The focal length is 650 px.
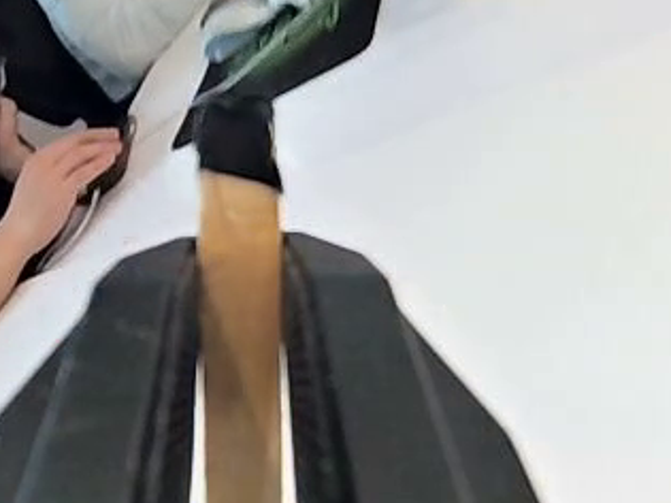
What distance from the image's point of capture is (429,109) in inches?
16.21

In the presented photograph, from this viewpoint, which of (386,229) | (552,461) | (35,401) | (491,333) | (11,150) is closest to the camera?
(35,401)

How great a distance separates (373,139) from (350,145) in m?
0.018

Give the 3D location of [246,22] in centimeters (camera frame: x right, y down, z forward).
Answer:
(-9.3, -24.1, 66.7)

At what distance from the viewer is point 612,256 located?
10.78 inches

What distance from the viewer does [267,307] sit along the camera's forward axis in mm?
93

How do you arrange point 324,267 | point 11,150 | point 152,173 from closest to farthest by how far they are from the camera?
point 324,267 → point 152,173 → point 11,150

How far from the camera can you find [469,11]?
455 millimetres

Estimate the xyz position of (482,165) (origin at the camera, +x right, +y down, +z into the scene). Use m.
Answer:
(0.074, -0.045, 0.350)

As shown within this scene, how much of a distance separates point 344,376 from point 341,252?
2.6 cm

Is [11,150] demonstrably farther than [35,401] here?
Yes

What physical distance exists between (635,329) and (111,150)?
21.99 inches

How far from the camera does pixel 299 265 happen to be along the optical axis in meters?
0.088

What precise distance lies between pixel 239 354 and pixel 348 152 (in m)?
0.352

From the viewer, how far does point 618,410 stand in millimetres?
238

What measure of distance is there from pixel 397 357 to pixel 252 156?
39 mm

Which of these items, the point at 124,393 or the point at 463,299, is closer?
the point at 124,393

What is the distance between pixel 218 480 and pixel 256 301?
0.027 metres

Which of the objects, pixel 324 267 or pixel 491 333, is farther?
pixel 491 333

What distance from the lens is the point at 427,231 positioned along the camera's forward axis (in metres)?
0.344

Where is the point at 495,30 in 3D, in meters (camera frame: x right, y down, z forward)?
(0.096, -0.137, 0.420)

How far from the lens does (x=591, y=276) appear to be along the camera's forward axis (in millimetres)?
274

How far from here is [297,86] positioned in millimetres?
549
